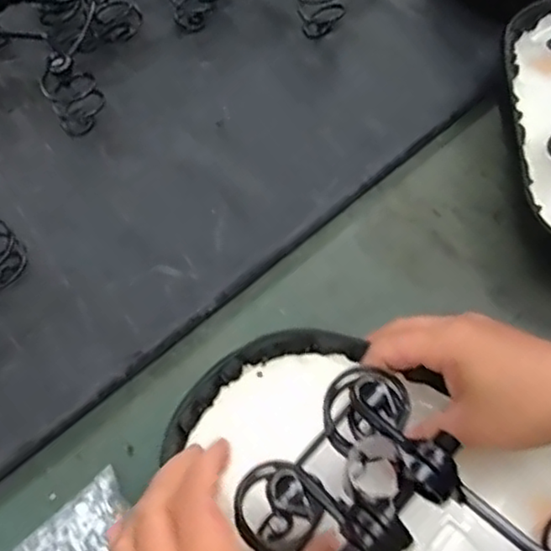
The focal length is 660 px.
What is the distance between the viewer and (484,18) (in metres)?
0.622

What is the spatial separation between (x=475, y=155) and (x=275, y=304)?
0.744 feet

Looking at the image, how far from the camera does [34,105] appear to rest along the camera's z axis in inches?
23.57

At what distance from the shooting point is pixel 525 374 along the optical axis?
33.8 cm

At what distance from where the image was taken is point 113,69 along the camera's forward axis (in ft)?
2.040

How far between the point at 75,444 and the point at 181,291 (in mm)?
125

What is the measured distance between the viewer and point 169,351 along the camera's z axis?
0.485 m

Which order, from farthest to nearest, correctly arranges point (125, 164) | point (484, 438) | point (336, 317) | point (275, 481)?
point (125, 164)
point (336, 317)
point (484, 438)
point (275, 481)

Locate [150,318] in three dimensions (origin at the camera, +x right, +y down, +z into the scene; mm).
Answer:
(-89, 30, 480)

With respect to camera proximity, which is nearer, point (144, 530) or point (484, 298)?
point (144, 530)

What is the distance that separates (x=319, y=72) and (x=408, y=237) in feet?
0.595

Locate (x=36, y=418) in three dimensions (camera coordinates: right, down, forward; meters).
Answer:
(-0.157, 0.094, 0.448)

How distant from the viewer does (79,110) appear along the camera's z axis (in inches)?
22.81

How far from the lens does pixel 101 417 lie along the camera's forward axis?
18.31 inches

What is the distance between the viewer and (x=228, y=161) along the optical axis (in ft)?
1.812

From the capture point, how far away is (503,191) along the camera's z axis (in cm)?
53.5

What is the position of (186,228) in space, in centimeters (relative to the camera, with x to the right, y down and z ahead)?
(-6.9, -3.7, 51.8)

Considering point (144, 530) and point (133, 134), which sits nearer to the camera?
point (144, 530)

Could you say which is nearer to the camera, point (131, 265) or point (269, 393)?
point (269, 393)

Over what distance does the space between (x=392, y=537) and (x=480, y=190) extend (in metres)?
0.340

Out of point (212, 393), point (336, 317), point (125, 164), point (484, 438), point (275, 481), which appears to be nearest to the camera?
point (275, 481)

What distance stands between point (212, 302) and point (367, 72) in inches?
10.32

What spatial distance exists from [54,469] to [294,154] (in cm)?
29.6
